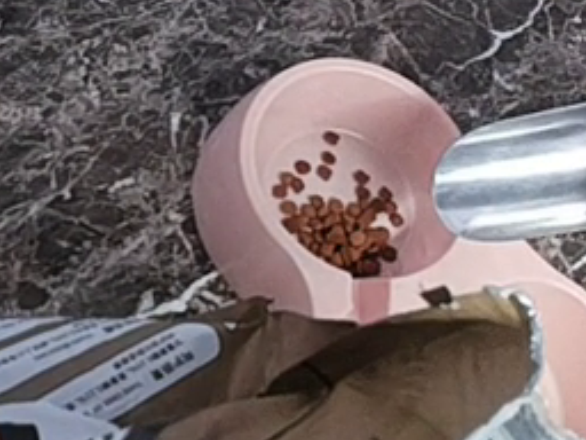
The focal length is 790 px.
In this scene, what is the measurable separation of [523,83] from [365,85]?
0.160m

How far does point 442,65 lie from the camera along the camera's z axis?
0.530 m

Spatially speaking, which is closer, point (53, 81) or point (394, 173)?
point (53, 81)

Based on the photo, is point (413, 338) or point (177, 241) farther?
point (177, 241)

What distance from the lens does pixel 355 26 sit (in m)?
0.520

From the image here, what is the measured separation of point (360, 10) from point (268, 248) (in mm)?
220

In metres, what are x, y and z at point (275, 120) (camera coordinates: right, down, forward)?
(-0.009, -0.054, 0.430)

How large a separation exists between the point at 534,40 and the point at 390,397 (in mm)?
519

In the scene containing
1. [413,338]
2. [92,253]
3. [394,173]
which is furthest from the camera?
[394,173]

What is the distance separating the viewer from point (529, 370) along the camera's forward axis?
109mm

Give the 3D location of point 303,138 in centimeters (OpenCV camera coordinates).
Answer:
(0.6, -4.7, 45.7)

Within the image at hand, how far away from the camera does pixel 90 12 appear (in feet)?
1.520

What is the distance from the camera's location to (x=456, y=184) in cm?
36.8

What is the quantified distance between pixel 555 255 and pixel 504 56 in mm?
150

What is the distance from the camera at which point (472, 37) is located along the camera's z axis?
55.0 centimetres

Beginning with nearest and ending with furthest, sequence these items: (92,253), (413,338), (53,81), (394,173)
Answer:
1. (413,338)
2. (92,253)
3. (53,81)
4. (394,173)

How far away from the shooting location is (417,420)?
10.1 centimetres

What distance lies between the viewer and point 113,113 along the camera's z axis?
439 millimetres

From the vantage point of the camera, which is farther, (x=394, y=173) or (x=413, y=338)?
(x=394, y=173)

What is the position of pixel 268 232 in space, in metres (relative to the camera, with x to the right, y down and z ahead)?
(-0.012, 0.006, 0.381)

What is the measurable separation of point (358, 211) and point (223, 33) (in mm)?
142

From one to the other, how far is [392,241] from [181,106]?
0.144 meters

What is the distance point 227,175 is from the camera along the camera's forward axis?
0.399m
